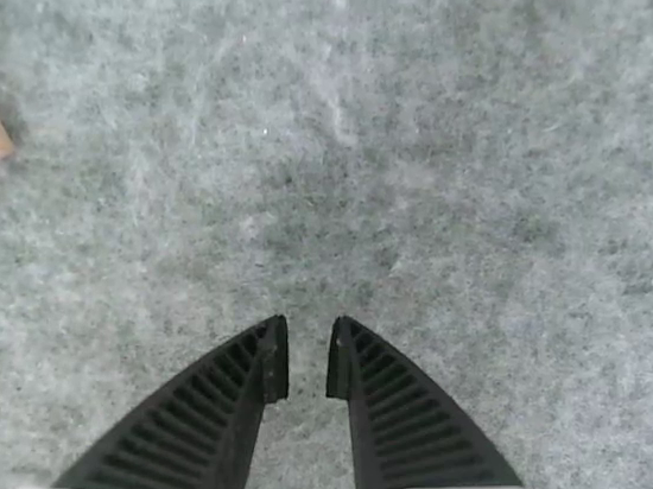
| the point at (623, 23) z-depth (centimeters) | 13.9 |
| d(the point at (623, 23), the grey felt at (467, 143)) (centimeters) | 4.9 |
| the grey felt at (467, 143) camera depth (centimeters) | 14.0 |
